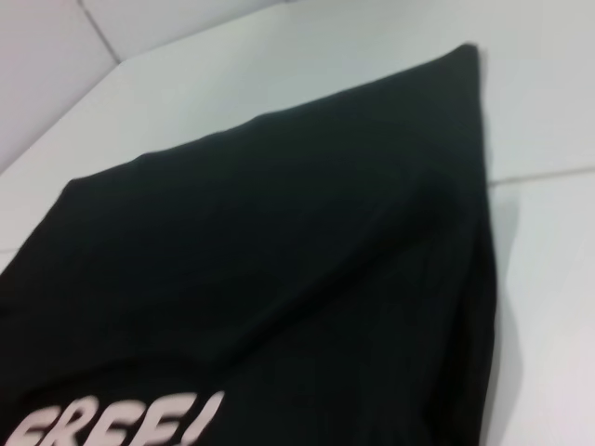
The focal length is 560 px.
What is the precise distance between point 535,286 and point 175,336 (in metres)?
0.245

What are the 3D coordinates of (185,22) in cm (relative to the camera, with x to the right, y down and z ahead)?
(-22.4, -38.3, 107.8)

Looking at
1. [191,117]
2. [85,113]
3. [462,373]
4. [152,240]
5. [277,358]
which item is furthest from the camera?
[85,113]

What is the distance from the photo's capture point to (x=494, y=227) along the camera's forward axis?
0.362 meters

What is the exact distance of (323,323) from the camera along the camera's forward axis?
1.157ft

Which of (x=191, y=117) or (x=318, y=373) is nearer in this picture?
(x=318, y=373)

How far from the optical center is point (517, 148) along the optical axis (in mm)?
413

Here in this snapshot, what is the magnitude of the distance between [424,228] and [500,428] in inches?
5.83

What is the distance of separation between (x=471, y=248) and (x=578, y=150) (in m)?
0.113

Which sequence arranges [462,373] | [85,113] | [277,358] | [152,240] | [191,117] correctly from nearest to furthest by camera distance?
1. [462,373]
2. [277,358]
3. [152,240]
4. [191,117]
5. [85,113]

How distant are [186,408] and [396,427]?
0.453 ft

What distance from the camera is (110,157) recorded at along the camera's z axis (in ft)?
2.570

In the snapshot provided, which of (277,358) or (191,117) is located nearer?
(277,358)

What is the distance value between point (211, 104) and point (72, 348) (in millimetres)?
419

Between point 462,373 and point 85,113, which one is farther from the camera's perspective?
point 85,113

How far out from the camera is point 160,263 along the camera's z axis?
0.499 m

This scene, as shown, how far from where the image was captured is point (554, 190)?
0.364 meters

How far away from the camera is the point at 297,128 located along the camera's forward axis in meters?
0.582

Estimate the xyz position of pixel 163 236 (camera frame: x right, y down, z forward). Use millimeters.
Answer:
(-132, 11, 532)

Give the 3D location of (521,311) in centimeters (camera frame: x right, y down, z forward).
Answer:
(11.7, 4.7, 30.4)

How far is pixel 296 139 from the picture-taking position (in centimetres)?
56.3

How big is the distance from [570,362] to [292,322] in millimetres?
164

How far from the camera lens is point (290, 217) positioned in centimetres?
46.1
